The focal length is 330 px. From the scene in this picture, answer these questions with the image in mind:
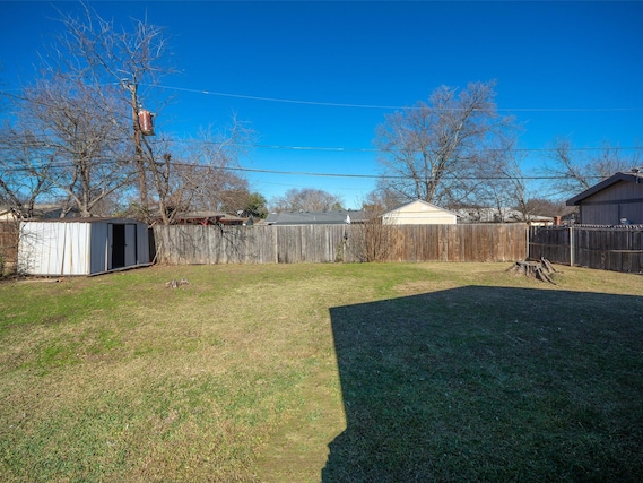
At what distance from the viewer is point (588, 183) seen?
24177 millimetres

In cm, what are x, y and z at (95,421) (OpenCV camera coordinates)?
(-175, 139, 251)

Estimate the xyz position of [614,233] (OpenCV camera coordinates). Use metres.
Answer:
(8.83, -0.23, 9.93)

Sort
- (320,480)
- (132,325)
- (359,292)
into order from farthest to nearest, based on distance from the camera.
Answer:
(359,292)
(132,325)
(320,480)

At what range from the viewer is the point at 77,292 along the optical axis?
7.59 metres

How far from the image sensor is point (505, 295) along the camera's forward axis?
6807 mm

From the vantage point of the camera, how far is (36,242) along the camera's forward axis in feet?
32.1

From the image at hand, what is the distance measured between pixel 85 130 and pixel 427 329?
57.0ft

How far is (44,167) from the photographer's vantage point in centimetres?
1525

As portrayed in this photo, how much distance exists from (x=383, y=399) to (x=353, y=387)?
0.33 metres

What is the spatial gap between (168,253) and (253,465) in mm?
13057

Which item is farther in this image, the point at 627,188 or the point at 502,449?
the point at 627,188

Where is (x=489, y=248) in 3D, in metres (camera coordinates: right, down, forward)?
(6.92, 0.29, 13.49)

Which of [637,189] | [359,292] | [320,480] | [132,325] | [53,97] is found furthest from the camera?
[53,97]

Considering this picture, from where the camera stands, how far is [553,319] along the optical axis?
5.04 metres

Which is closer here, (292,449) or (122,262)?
(292,449)

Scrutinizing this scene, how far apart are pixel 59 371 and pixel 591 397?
16.7 feet

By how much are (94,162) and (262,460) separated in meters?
17.3

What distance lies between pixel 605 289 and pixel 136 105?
1712 cm

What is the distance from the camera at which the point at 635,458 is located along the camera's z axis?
2044 millimetres

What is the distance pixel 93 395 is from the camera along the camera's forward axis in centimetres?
292

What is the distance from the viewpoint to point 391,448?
218cm

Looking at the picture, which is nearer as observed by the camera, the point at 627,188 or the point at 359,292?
the point at 359,292
